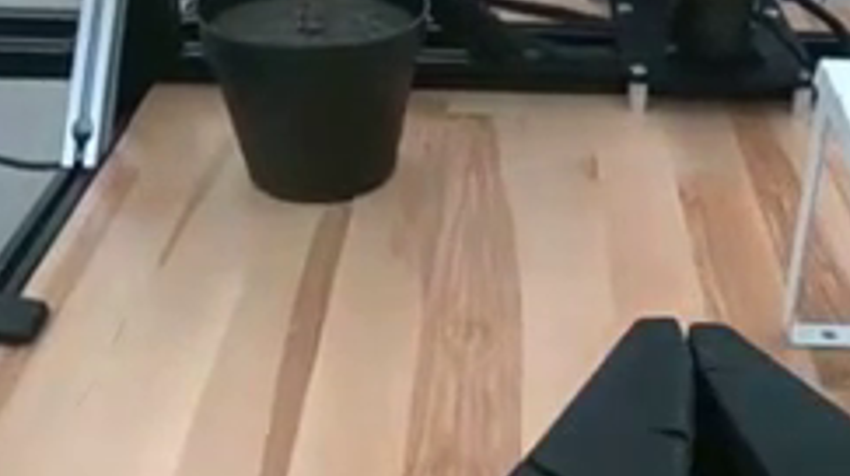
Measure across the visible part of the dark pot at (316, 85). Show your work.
True size ≈ 9.4 cm
Opposite edges: (222, 84), (411, 84)
Apparent size = 411 - 222 = 189 px
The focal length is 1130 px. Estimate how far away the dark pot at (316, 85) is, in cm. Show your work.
Depth = focal length * true size / apparent size = 1130 * 9.4 / 189 = 56.2 cm
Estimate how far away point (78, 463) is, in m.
0.430
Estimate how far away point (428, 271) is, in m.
0.553
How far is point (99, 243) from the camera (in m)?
0.561
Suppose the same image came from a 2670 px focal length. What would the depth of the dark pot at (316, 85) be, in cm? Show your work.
Depth = focal length * true size / apparent size = 2670 * 9.4 / 189 = 132.8 cm
